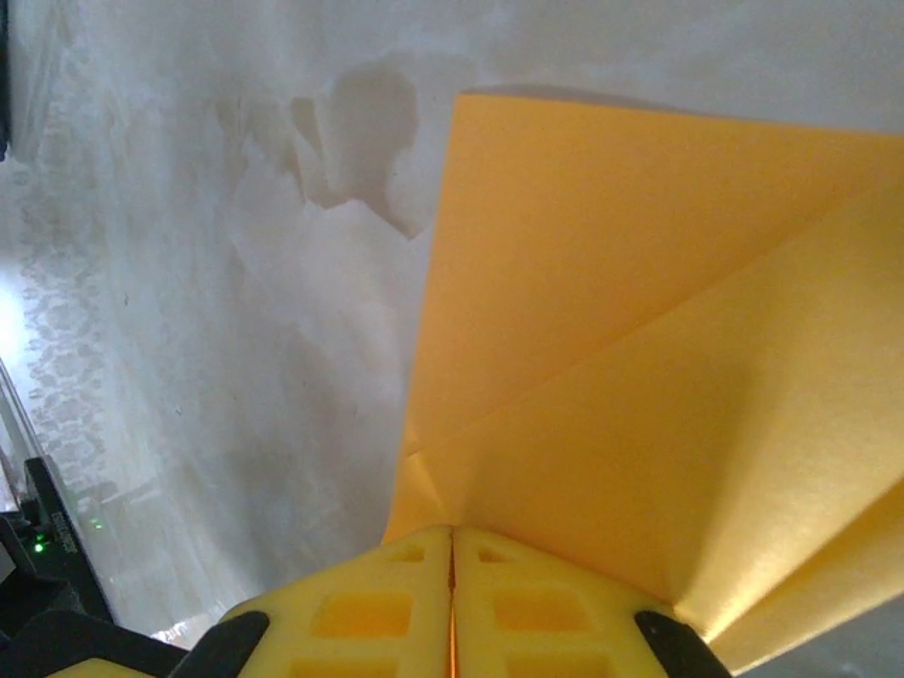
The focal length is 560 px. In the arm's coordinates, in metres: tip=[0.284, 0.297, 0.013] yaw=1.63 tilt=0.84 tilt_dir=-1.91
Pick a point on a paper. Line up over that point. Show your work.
Paper: at (636, 312)
Where the gripper would land: (470, 547)
Error right in the picture ~ 0.029 m
Error up in the picture ~ 0.042 m
Picture right, in the arm's axes = (cos(yaw), sin(yaw)) = (cos(1.63), sin(1.63)) = (-0.059, 0.998)
Picture up, in the arm's axes = (-sin(yaw), cos(yaw)) = (-0.998, -0.059)
Move = error right * picture right + error up * picture up = 0.029 * (-0.059, 0.998) + 0.042 * (-0.998, -0.059) = (-0.044, 0.026) m
Target = tip + move = (0.284, 0.297) + (-0.044, 0.026) = (0.240, 0.323) m
Distance to move = sqrt((-0.044)**2 + 0.026**2) = 0.051 m
Lined up already (within 0.02 m)? 0.051 >= 0.02, so no
